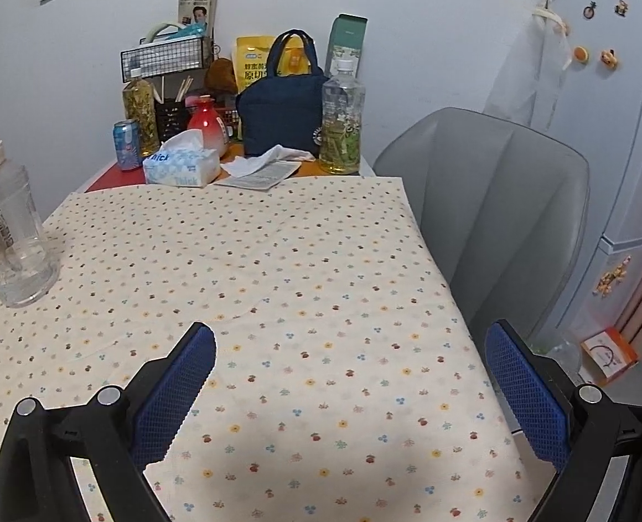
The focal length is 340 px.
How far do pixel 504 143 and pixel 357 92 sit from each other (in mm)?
313

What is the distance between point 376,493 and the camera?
0.208m

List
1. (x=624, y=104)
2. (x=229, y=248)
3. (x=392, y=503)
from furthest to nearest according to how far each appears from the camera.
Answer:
1. (x=624, y=104)
2. (x=229, y=248)
3. (x=392, y=503)

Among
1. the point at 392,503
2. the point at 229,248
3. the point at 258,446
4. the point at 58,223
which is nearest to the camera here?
the point at 392,503

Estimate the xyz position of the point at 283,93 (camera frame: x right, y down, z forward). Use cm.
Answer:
(-8.4, -35.2, 65.7)

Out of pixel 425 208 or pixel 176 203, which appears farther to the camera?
pixel 425 208

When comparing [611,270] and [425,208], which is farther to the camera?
[611,270]

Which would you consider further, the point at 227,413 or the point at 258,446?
the point at 227,413

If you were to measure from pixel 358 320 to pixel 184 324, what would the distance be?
0.187m

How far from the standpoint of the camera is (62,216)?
0.514 m

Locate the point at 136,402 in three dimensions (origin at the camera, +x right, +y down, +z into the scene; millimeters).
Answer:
(-46, 36, 71)

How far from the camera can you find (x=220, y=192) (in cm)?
59.3

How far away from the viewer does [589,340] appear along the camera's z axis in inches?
40.72

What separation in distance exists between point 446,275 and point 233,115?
26.27 inches

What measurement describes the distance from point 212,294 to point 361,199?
318 mm

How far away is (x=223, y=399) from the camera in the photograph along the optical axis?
27.3 centimetres

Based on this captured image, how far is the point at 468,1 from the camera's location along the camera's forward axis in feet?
2.616

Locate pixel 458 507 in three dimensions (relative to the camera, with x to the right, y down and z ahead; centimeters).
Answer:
(9.6, 18.9, 19.0)

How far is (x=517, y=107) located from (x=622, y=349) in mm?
1092

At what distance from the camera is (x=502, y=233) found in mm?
573

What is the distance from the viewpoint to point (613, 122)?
660 millimetres

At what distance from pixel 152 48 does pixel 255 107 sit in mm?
407

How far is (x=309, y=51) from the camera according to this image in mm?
693
